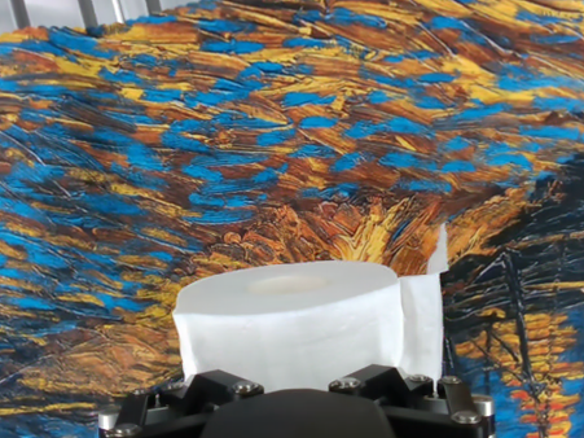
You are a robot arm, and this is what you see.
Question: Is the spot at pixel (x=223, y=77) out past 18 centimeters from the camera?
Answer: yes

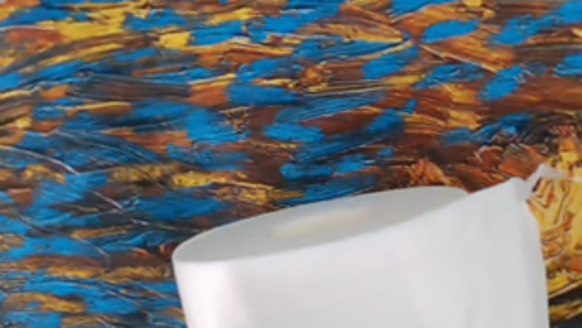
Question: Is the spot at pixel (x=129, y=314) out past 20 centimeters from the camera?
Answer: yes

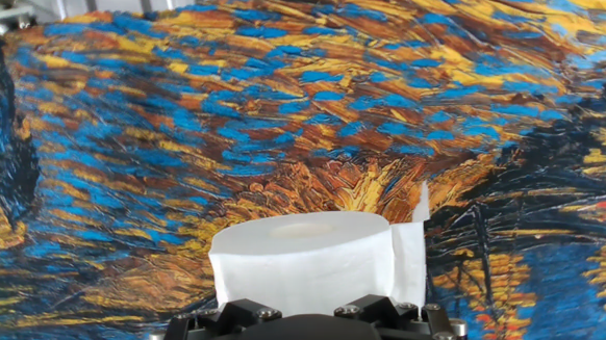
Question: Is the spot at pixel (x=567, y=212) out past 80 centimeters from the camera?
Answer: no

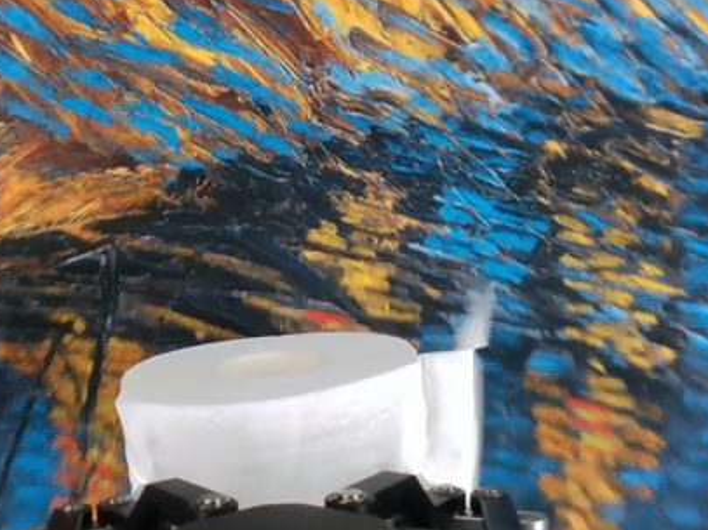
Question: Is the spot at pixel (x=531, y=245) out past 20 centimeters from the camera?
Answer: yes

